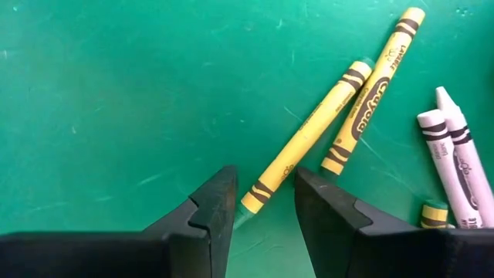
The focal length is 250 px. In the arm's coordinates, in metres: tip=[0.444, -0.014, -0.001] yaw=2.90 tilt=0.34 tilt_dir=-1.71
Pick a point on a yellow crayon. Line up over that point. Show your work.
Yellow crayon: pixel (309, 135)
Going straight down, the gripper lands at: (270, 180)
Offset right in the picture ≈ 0.017 m
Offset up in the picture ≈ 0.020 m
Picture right, in the arm's axes = (cos(yaw), sin(yaw)) = (cos(2.90), sin(2.90)) = (-0.971, 0.239)
Picture up, in the arm's axes = (-sin(yaw), cos(yaw)) = (-0.239, -0.971)
Move = offset right × picture right + offset up × picture up = 0.017 × (-0.971, 0.239) + 0.020 × (-0.239, -0.971) = (-0.021, -0.015) m
Target = tip + move = (0.444, -0.014) + (-0.021, -0.015) = (0.423, -0.029) m
Distance to move = √((-0.021)² + (-0.015)²) = 0.026 m
Lined up to begin with (within 0.02 m)? 0.026 ≥ 0.02, so no
